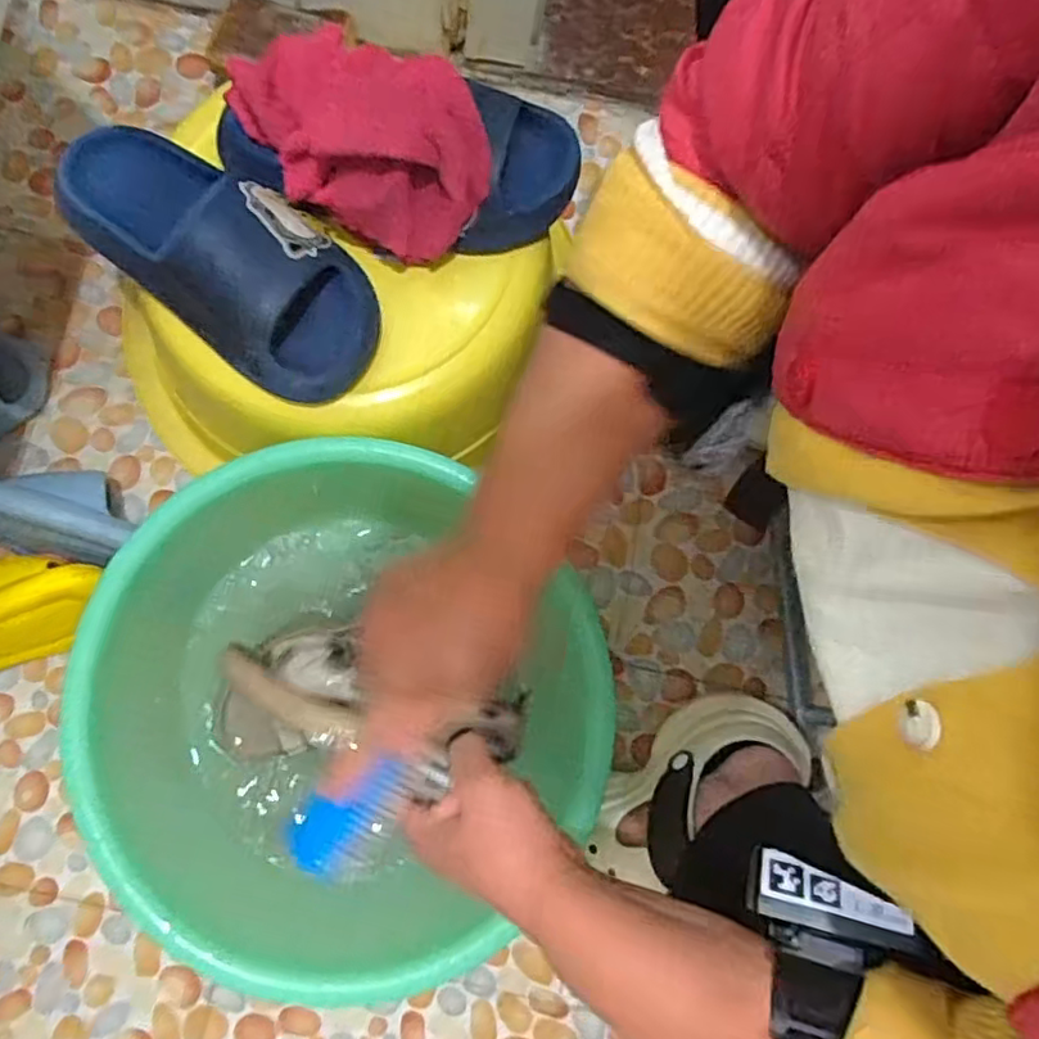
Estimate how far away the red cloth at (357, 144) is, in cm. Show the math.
Edges: (226, 104), (477, 105)
Real size across the line of sight ≈ 17.9 cm
Apparent size = √((477 - 226)² + (105 - 104)²) = 251 px
Focal length ≈ 730 px
Depth = focal length × real size / apparent size = 730 × 17.9 / 251 = 52.1 cm
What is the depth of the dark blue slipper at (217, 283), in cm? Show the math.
Edges: (69, 145), (368, 369)
Real size across the line of sight ≈ 26.9 cm
Apparent size = √((368 - 69)² + (369 - 145)²) = 374 px
Depth = focal length × real size / apparent size = 730 × 26.9 / 374 = 52.5 cm
